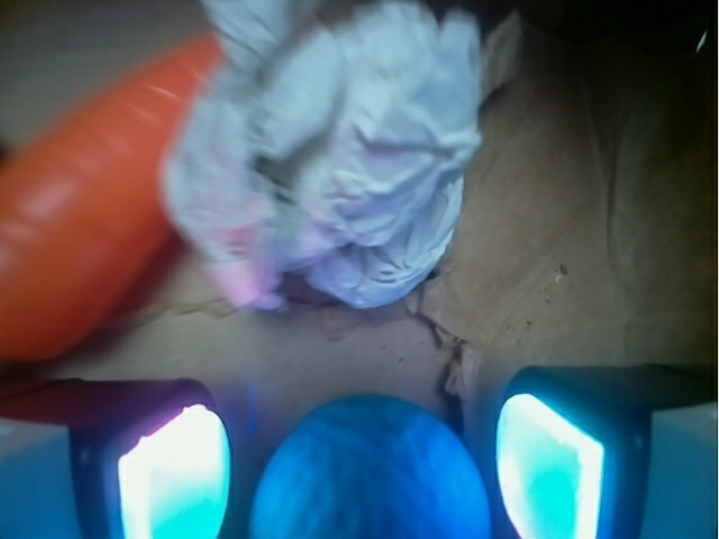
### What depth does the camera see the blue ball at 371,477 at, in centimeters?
5.5

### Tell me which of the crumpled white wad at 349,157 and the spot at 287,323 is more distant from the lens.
spot at 287,323

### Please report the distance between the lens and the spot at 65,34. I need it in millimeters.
75

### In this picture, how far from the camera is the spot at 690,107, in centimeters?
7.6

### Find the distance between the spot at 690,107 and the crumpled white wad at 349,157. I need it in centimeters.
9.2

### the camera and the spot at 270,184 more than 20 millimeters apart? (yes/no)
yes

